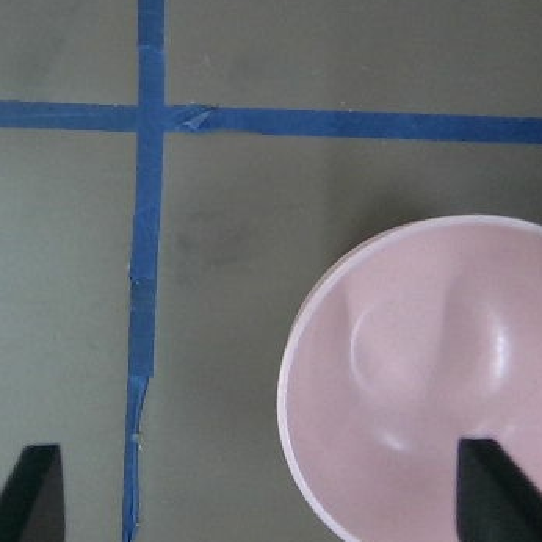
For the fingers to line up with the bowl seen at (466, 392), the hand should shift 0.090 meters to the right.
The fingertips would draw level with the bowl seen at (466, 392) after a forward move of 0.122 meters.
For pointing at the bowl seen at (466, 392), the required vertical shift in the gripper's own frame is down.
